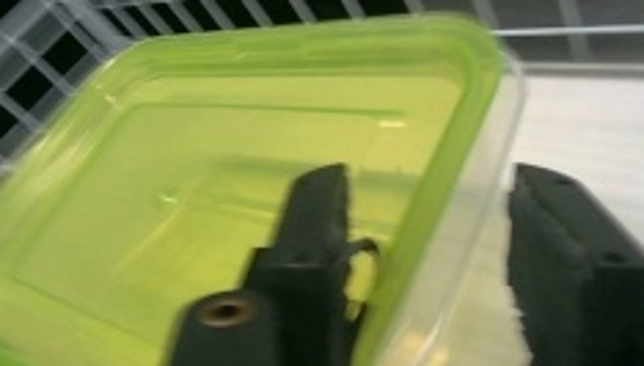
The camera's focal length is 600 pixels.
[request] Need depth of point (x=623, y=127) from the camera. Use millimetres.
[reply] I'd estimate 148 millimetres.
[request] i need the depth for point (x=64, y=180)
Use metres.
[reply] Estimated at 0.205 metres.
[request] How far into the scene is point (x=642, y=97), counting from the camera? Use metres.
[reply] 0.150 metres, roughly.
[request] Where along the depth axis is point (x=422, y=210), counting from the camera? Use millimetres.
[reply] Around 105 millimetres.
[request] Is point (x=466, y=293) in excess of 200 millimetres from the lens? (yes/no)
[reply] no
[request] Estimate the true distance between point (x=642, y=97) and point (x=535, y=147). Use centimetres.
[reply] I get 3.0 centimetres.
